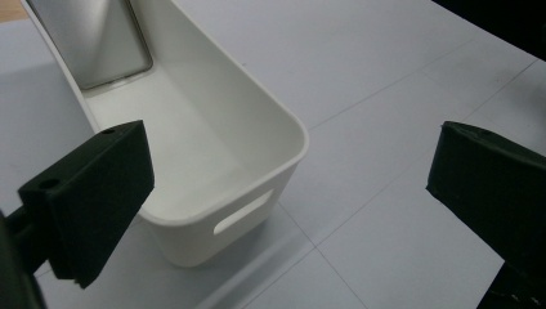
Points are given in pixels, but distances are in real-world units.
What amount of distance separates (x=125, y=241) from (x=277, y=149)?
126 mm

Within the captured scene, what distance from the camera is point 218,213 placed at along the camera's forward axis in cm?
12.8

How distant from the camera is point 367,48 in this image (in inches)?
16.19

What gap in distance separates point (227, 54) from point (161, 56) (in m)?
0.133

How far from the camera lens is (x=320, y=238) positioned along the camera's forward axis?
8.81 inches

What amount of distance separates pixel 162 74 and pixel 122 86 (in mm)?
42

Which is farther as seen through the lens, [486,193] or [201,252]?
[201,252]

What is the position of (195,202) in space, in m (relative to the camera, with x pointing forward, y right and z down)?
(0.222, -0.062, 0.038)

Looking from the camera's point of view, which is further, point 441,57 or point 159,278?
point 441,57

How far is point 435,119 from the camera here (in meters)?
0.341

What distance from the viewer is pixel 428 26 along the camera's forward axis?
0.489m

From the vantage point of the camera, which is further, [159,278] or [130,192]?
[159,278]

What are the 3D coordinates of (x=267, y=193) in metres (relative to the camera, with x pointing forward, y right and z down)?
(0.168, -0.004, 0.023)

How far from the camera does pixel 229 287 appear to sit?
0.627 ft

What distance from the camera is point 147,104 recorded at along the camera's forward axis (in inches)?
10.74

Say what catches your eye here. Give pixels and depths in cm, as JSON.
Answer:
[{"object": "bin", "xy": [213, 148], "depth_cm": 25.5}, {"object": "metal plate", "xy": [90, 39], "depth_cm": 26.0}]

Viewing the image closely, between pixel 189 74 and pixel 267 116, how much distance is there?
0.359ft

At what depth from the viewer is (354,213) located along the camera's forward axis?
243mm
